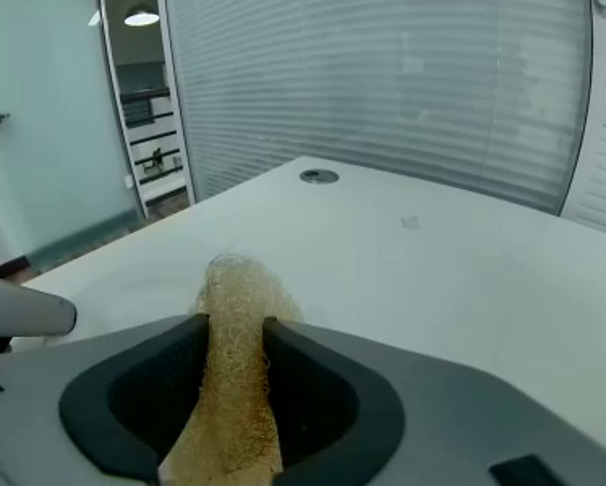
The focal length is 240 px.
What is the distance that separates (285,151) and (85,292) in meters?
0.522

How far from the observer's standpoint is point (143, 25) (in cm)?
153.0

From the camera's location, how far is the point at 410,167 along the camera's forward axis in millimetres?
446

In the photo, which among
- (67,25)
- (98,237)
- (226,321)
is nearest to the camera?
(226,321)

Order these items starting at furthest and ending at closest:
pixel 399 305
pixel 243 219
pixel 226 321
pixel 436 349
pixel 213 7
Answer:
pixel 213 7 > pixel 243 219 > pixel 399 305 > pixel 436 349 > pixel 226 321

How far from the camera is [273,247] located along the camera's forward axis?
0.252 m

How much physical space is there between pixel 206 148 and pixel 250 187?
520 mm

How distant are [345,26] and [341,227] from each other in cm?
38.3

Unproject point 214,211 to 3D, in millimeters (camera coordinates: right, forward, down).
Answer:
(-114, 301, -39)

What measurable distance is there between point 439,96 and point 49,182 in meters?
1.896

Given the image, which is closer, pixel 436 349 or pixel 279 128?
pixel 436 349

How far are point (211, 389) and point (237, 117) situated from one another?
67.4 cm

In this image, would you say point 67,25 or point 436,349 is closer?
point 436,349

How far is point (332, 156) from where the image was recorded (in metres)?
0.517

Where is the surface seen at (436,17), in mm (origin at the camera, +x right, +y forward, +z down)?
(239, 279, -335)

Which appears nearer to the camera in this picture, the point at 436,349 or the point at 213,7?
the point at 436,349

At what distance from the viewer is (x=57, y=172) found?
3.243 feet

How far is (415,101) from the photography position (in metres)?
0.377

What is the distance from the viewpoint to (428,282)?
220mm

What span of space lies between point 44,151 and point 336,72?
1670 millimetres

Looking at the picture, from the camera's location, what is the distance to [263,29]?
42.6 centimetres

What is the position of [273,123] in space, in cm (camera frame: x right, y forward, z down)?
(-6.6, 56.0, -29.6)

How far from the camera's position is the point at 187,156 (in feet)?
2.755
